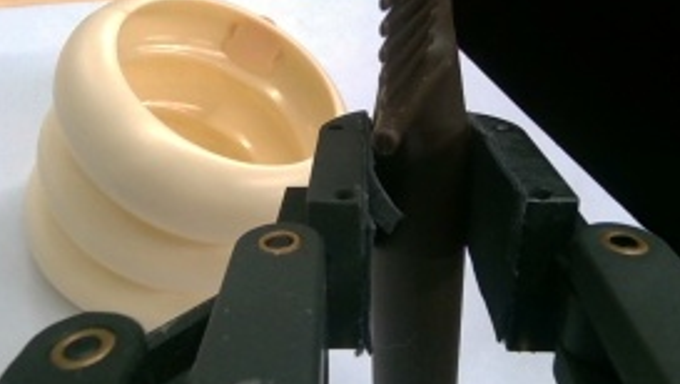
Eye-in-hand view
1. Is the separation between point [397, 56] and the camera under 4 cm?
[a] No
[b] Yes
a
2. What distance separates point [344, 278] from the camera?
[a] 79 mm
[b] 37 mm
a
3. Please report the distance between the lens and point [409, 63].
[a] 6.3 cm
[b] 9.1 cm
b
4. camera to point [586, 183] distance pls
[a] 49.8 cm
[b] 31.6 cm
a
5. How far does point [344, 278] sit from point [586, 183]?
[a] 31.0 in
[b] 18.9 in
b
